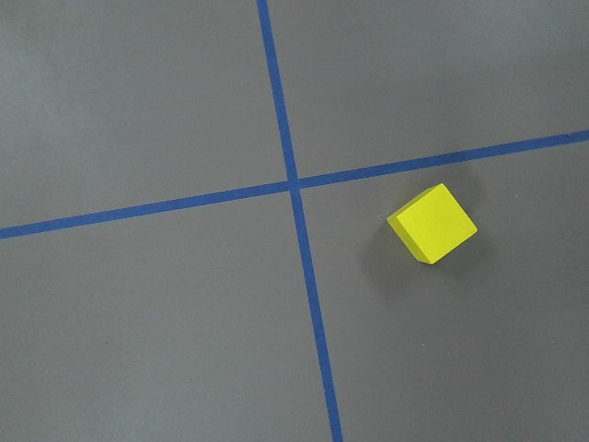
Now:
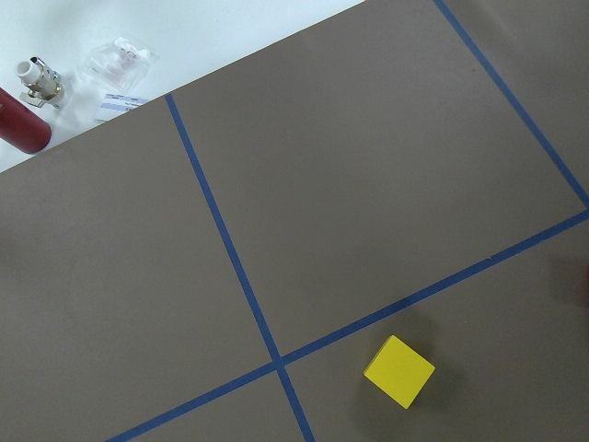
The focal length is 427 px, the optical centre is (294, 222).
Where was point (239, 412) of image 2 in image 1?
[238, 224]
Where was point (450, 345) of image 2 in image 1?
[490, 216]
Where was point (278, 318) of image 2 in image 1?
[307, 134]
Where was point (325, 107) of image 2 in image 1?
out of view
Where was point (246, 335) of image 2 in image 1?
[264, 144]
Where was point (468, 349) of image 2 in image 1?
[508, 225]
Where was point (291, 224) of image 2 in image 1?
[352, 27]
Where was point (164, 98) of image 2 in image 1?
out of view
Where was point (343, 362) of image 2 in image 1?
[368, 202]
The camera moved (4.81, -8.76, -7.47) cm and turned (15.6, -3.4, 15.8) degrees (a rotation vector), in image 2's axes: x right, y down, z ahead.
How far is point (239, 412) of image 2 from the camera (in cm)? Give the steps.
Same point in image 1: (238, 224)
Lens distortion: small
With the camera's turn undone = (238, 224) rotated by (-15.6, 3.4, -15.8) degrees = (281, 354)
Disparity in y = 354 - 412 = -58 px
Pixels from centre = 354 - 222 = 132 px
Depth = (focal length * move down - pixels from centre * move ahead) / disparity = (427 * (-8.76) - 132 * (-7.47)) / (-58) = (-3740.52 - (-986.04)) / (-58) = -2754.48 / (-58) = 47.5 cm
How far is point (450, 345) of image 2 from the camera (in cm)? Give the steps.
Same point in image 1: (490, 216)
Lens distortion: small
With the camera's turn undone = (490, 216) rotated by (-15.6, 3.4, -15.8) degrees = (532, 274)
Disparity in x = 532 - 450 = 82 px
Pixels from centre = 532 - 294 = 238 px
Depth = (focal length * move right - pixels from centre * move ahead) / disparity = (427 * 4.81 - 238 * (-7.47)) / 82 = (2053.87 - (-1777.86)) / 82 = 3831.73 / 82 = 46.7 cm
